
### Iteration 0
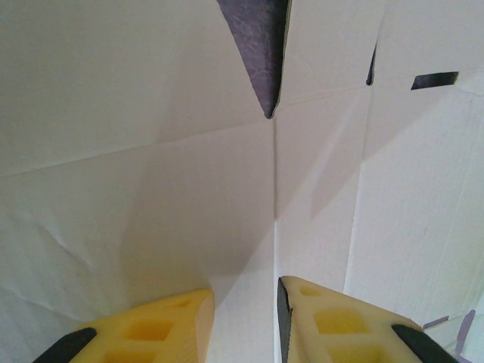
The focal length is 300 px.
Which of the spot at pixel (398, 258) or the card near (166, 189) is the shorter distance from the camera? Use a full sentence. Of the spot at pixel (398, 258) and the card near (166, 189), the lower depth value goes to the card near (166, 189).
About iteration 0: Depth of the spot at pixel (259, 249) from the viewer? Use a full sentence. The picture puts the spot at pixel (259, 249) at a depth of 9.6 centimeters.

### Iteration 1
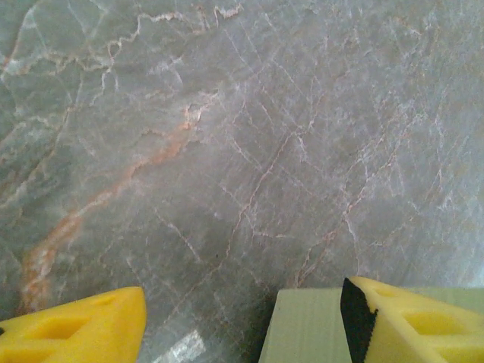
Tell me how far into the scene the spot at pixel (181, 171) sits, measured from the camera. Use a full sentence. The spot at pixel (181, 171) appears at a camera distance of 11.9 centimeters.
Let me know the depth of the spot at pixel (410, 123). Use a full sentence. The picture puts the spot at pixel (410, 123) at a depth of 22.9 centimeters.
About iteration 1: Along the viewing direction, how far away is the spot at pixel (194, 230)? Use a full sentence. The spot at pixel (194, 230) lies at roughly 12.2 centimeters from the camera.
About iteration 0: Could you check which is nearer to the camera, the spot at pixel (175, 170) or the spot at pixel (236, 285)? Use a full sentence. Of the spot at pixel (175, 170) and the spot at pixel (236, 285), nearest the camera position is the spot at pixel (175, 170).
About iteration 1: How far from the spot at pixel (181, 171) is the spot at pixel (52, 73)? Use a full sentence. In the real scene, the spot at pixel (52, 73) and the spot at pixel (181, 171) are separated by 5.3 centimeters, point to point.
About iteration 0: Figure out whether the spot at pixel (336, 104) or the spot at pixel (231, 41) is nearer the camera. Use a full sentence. Between the spot at pixel (231, 41) and the spot at pixel (336, 104), the lens is nearest to the spot at pixel (231, 41).
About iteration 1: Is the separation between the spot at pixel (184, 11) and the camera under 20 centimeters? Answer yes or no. yes
